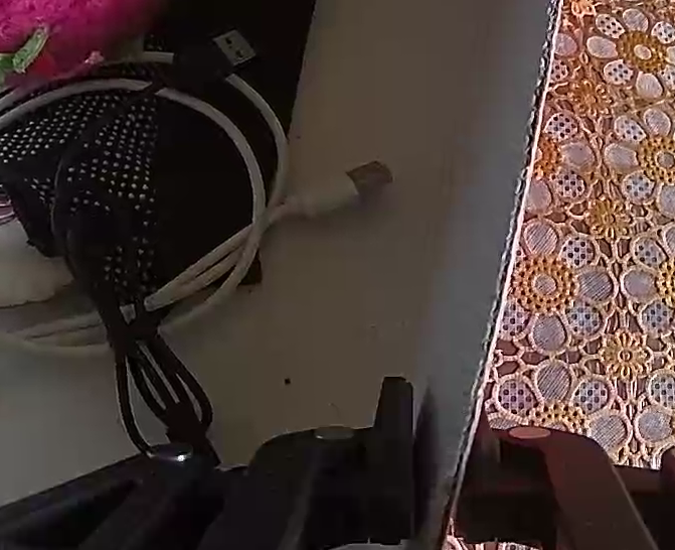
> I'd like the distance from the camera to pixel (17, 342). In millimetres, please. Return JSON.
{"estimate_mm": 191}
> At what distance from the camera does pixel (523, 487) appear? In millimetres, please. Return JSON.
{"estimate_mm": 87}
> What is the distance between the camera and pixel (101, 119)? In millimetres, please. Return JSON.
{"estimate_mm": 214}
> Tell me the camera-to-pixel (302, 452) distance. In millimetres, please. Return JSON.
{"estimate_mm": 91}
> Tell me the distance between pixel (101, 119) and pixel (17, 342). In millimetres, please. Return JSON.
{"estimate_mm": 70}
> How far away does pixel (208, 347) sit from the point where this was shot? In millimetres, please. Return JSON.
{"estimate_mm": 208}
